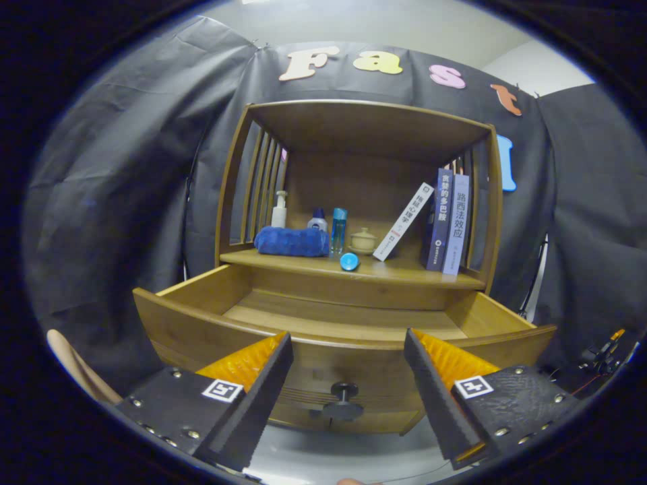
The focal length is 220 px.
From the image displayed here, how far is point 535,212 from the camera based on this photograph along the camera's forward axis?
2.097 feet

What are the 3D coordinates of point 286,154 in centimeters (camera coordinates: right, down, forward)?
(-13.8, -35.2, 71.2)

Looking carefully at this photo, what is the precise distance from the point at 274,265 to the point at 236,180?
222 mm

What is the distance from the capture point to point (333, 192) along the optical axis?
2.336ft

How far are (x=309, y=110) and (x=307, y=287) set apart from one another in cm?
47.0

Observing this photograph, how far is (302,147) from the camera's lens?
26.25 inches

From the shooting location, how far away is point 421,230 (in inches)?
26.02

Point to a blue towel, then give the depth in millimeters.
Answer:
(291,241), 479 millimeters

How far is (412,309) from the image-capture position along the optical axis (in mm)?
465

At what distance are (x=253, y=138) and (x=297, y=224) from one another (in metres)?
0.451

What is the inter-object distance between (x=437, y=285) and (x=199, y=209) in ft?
2.597

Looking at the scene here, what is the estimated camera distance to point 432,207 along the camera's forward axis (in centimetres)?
50.2

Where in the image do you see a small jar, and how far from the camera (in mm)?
(363, 240), 604 mm

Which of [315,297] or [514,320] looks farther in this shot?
[315,297]

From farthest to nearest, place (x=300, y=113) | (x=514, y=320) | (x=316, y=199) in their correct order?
(x=316, y=199)
(x=300, y=113)
(x=514, y=320)

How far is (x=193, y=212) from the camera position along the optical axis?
70.7cm

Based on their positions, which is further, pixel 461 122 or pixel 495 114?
pixel 495 114

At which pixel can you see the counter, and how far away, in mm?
(399, 275), 385 mm

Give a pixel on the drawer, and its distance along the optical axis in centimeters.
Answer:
(345, 316), 42.7 centimeters

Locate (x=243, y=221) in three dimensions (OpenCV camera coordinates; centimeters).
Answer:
(-19.1, -5.8, 50.1)

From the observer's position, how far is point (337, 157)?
0.704 meters
